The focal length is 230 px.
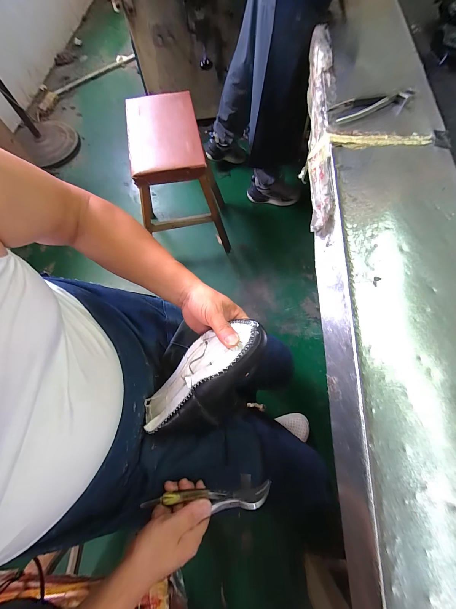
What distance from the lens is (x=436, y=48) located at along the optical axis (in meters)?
0.555

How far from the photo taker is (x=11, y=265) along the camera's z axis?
0.209 m

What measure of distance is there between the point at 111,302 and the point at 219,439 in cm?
31.9

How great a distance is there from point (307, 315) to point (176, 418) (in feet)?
2.649

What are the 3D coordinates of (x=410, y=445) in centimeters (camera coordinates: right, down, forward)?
(21.5, 16.6, 27.5)

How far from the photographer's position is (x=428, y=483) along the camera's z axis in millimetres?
262

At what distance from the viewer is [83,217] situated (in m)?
0.323

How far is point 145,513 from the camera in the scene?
1.167 ft

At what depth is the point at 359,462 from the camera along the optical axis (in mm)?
271

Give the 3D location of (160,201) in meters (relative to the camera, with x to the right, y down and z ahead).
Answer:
(-0.365, -0.555, 1.254)

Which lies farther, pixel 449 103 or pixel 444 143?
pixel 449 103

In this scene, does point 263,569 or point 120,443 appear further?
point 263,569

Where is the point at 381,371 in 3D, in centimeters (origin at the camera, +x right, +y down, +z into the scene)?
(20.0, 8.6, 30.3)

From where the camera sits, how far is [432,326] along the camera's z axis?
31.9 cm

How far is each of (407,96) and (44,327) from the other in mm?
741

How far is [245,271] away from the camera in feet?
3.711

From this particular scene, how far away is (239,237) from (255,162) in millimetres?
377

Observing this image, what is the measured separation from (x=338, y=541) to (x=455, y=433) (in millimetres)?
698

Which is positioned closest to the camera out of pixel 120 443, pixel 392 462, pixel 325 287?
pixel 392 462

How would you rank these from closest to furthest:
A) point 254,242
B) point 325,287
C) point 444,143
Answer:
point 325,287, point 444,143, point 254,242

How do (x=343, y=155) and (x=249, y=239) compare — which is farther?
(x=249, y=239)

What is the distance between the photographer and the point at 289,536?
0.756 m

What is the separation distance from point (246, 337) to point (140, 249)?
0.206m
